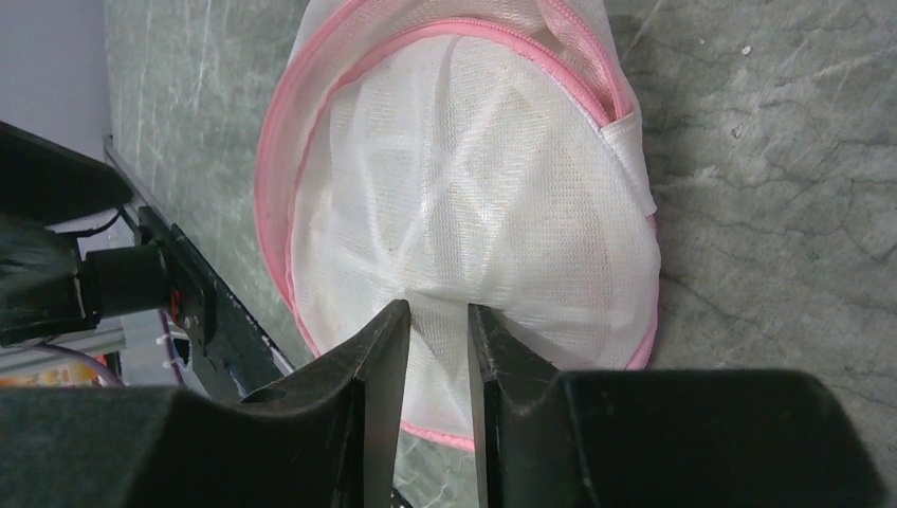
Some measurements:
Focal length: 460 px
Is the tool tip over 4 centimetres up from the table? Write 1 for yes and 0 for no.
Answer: 0.
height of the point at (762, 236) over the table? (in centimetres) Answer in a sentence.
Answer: Measured up from the table, the point at (762, 236) is at 0.0 centimetres.
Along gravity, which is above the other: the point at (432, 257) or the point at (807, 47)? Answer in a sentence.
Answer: Of the point at (432, 257) and the point at (807, 47), the point at (432, 257) is higher.
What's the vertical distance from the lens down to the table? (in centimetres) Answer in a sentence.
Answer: The camera is 12.9 centimetres above the table.
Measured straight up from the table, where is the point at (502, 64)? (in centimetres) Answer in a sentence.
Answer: Relative to the table, the height of the point at (502, 64) is 2.7 centimetres.
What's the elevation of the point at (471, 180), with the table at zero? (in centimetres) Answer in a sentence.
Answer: Measured up from the table, the point at (471, 180) is at 3.1 centimetres.
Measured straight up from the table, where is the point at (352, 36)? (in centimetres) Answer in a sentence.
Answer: The point at (352, 36) is 3.7 centimetres above the table.
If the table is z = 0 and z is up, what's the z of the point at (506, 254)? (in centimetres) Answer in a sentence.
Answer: Relative to the table, the height of the point at (506, 254) is 2.8 centimetres.
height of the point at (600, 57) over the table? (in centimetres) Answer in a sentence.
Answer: Measured up from the table, the point at (600, 57) is at 2.0 centimetres.
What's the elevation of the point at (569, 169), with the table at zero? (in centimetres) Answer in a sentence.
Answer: Relative to the table, the height of the point at (569, 169) is 2.3 centimetres.
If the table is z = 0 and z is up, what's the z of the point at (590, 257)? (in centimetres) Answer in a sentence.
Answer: The point at (590, 257) is 1.9 centimetres above the table.
